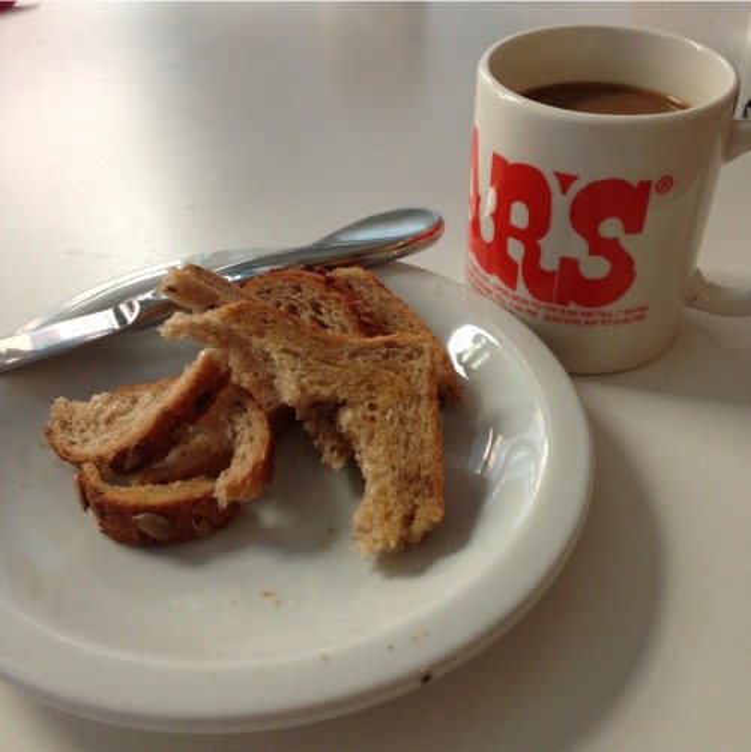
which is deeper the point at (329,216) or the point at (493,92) The point at (329,216).
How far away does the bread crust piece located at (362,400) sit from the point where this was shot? Around 42 cm.
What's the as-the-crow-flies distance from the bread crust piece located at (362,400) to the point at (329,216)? Around 17 cm.
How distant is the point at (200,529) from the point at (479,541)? Around 8 cm.
